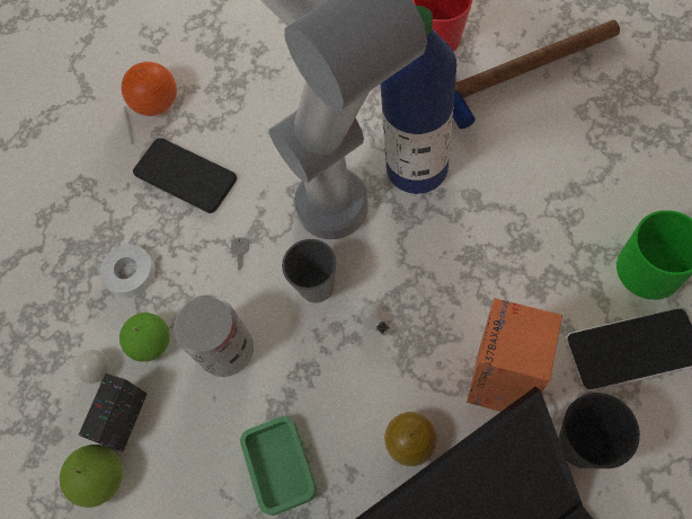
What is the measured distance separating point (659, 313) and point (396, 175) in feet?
1.249

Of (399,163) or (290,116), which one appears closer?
(290,116)

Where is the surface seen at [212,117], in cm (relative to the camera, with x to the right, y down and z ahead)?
(-20.1, -21.3, 109.7)

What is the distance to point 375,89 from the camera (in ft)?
3.582

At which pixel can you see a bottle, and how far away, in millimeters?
(420,115), 840 millimeters

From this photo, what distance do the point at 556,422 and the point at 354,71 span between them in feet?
1.788

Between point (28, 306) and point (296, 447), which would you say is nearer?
point (296, 447)

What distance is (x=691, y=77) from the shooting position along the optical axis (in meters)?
1.053

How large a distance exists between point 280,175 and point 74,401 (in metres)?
0.406

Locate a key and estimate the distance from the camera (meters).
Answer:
(240, 248), 1.006 meters

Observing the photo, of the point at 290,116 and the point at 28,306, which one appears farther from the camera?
the point at 28,306

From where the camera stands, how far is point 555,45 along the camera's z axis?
1064 mm

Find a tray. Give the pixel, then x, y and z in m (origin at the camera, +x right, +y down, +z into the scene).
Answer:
[277,466], at (-0.082, 0.248, 0.891)

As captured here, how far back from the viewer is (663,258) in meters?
0.948

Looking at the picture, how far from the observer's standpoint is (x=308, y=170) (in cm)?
82.1

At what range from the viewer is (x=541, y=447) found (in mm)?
760

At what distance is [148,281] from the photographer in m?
0.992

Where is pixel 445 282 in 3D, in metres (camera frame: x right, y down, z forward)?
(0.132, 0.030, 0.965)

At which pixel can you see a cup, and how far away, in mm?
(599, 432), 873 mm

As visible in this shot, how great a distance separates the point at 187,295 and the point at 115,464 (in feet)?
0.767

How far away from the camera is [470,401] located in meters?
0.890
